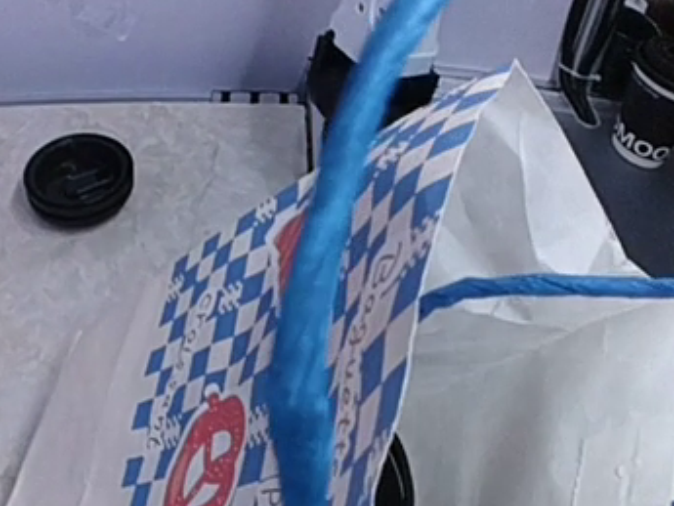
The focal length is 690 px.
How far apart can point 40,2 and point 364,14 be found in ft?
1.32

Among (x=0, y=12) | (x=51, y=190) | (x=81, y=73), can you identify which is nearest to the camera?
(x=51, y=190)

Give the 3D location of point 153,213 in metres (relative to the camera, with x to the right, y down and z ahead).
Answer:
(-0.149, -0.033, 0.551)

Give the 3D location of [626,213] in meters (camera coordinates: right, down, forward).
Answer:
(0.274, -0.042, 0.619)

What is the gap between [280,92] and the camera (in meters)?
0.69

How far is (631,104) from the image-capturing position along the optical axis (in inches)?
25.08

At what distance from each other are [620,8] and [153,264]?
528 mm

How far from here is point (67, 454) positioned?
14.63 inches

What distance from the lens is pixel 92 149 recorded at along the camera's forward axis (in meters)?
0.55

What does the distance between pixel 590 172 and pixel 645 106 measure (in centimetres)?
8.7

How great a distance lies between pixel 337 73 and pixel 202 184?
0.17 metres

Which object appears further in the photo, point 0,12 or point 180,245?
point 0,12

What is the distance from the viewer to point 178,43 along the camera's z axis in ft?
2.30

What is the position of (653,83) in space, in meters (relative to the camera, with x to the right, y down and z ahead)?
(0.301, -0.169, 0.604)

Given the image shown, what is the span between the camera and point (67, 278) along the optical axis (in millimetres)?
495

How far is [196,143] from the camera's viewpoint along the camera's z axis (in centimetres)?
61.5

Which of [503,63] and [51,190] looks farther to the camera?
[503,63]

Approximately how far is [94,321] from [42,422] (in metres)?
0.08

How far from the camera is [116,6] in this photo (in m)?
0.66

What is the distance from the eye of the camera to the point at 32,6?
0.64m

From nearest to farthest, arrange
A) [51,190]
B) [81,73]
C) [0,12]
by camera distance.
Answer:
[51,190], [0,12], [81,73]

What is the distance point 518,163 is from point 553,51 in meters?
0.57
